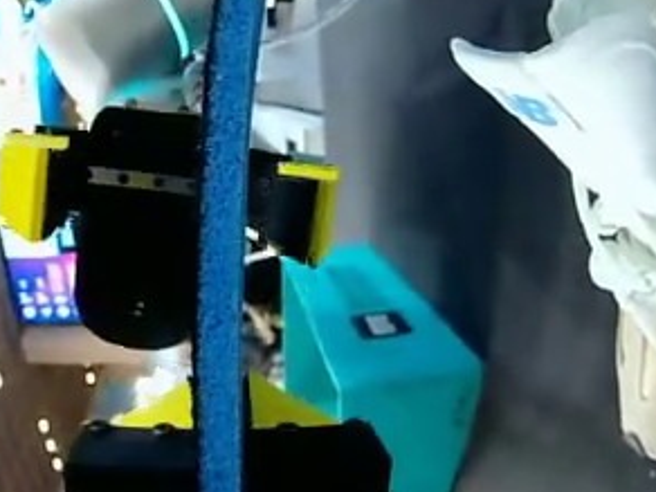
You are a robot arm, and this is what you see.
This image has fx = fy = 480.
- Point column 151, row 452 vs point column 385, row 113: is the first one nearer the camera?
[a] No
[b] Yes
- b
- Pick the farther one: point column 508, row 37 or point column 360, row 10.
[a] point column 360, row 10
[b] point column 508, row 37
- a
- How far is point column 228, row 70 from where the picture was taken?
[a] 0.06 metres
[b] 0.12 metres
[c] 0.03 metres
[d] 0.24 metres
- a
- how far away is point column 117, row 156 from the camera in this shot
[a] 0.09 metres
[b] 0.19 metres
- b
- how far is it point column 228, row 70 to point column 117, row 156
[a] 0.15 metres
[b] 0.08 metres
- a
- Camera distance of point column 450, row 279?
[a] 0.34 metres
[b] 0.70 metres
[c] 1.02 metres
[d] 0.49 metres
- d
- need distance point column 385, row 113 to point column 360, row 10
[a] 0.17 metres
[b] 0.31 metres
[c] 0.09 metres
- a
